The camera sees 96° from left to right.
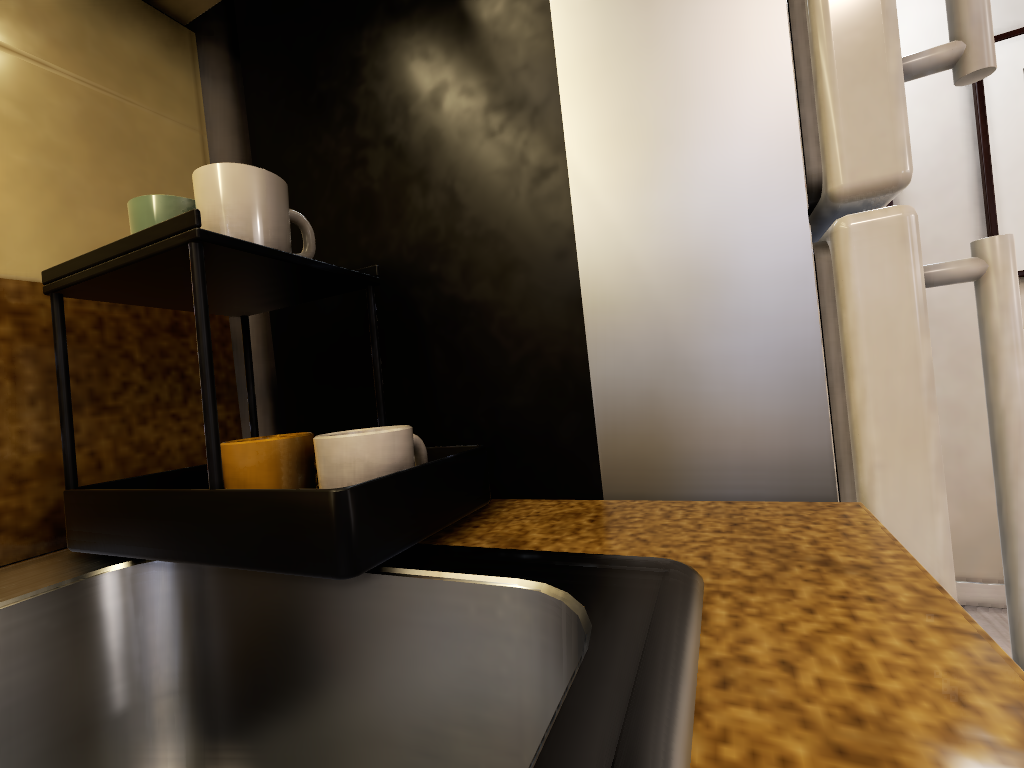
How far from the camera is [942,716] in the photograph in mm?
124

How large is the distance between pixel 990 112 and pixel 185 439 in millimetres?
2436

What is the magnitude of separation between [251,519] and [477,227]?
1.035ft

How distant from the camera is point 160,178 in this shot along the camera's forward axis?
49.5 cm

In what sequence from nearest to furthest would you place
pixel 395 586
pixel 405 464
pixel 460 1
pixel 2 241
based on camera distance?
pixel 395 586, pixel 405 464, pixel 2 241, pixel 460 1

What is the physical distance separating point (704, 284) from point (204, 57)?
63.9 cm

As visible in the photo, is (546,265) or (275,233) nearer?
(275,233)

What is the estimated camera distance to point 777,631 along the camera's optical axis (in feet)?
0.558

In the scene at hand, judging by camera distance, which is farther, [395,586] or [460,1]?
[460,1]

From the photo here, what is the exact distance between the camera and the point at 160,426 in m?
0.471

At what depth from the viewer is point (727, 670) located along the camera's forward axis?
0.498 feet

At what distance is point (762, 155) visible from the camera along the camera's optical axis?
1.140ft

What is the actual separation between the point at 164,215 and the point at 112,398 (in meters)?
0.184

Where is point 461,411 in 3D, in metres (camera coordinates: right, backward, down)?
(-0.051, -0.468, 0.028)

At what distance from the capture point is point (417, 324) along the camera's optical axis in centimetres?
48.4

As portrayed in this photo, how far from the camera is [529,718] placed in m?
0.227

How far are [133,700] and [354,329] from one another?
35.5 centimetres

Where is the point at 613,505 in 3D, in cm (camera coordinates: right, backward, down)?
(7.7, -35.0, 9.2)

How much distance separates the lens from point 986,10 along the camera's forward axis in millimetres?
320

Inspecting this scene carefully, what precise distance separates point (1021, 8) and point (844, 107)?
2158 mm

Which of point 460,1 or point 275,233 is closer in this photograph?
point 275,233

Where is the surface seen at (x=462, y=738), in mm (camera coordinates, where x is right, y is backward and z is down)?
(-26, -243, 186)

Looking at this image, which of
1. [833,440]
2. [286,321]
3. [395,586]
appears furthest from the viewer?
[286,321]
